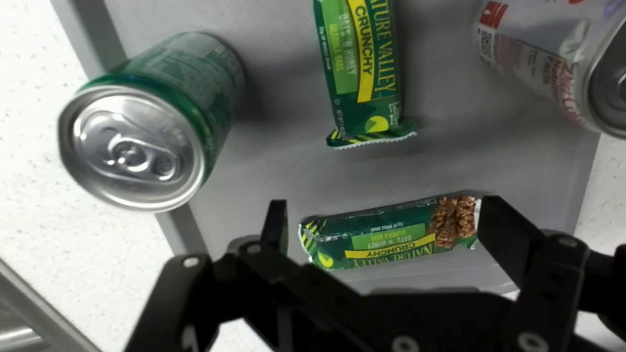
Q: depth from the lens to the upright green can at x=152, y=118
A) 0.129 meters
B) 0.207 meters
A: A
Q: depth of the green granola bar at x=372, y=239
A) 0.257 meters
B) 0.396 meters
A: A
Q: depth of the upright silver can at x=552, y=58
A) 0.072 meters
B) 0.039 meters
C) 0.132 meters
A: C
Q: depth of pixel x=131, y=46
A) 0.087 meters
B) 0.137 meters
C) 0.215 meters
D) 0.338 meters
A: C
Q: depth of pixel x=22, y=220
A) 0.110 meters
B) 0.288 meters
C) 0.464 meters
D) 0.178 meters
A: B
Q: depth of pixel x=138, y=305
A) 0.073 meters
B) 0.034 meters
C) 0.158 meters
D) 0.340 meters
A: D
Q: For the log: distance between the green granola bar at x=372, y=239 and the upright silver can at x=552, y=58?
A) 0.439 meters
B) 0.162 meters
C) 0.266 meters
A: B
